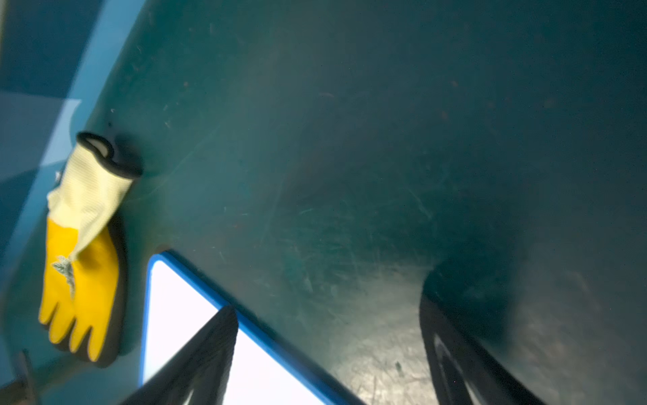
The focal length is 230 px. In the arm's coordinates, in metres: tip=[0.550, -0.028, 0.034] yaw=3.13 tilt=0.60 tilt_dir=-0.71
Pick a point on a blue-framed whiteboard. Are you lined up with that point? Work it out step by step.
Blue-framed whiteboard: at (183, 302)
Spot straight below the gripper: (345, 295)
Gap right in the picture ~ -0.136 m
Gap up in the picture ~ -0.039 m
Picture right, in the arm's axes = (cos(yaw), sin(yaw)) = (cos(3.13), sin(3.13)) = (-1.000, 0.012)
Picture up, in the arm's axes = (-sin(yaw), cos(yaw)) = (-0.012, -1.000)
Move = gap right * picture right + gap up * picture up = -0.136 * (-1.000, 0.012) + (-0.039) * (-0.012, -1.000) = (0.136, 0.037) m
New position = tip + move = (0.550, -0.028) + (0.136, 0.037) = (0.686, 0.009) m
Distance to move = sqrt(0.136**2 + 0.037**2) = 0.141 m
Lined up (within 0.02 m)? 0.141 >= 0.02, so no
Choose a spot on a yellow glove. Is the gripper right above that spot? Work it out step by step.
Yellow glove: at (82, 304)
Spot straight below the gripper: (345, 295)
Gap right in the picture ~ -0.251 m
Gap up in the picture ~ -0.059 m
Picture right, in the arm's axes = (cos(yaw), sin(yaw)) = (cos(3.13), sin(3.13)) = (-1.000, 0.012)
Picture up, in the arm's axes = (-sin(yaw), cos(yaw)) = (-0.012, -1.000)
Move = gap right * picture right + gap up * picture up = -0.251 * (-1.000, 0.012) + (-0.059) * (-0.012, -1.000) = (0.252, 0.056) m
New position = tip + move = (0.550, -0.028) + (0.252, 0.056) = (0.802, 0.028) m
Distance to move = sqrt(0.252**2 + 0.056**2) = 0.258 m
Lined up (within 0.02 m)? 0.258 >= 0.02, so no
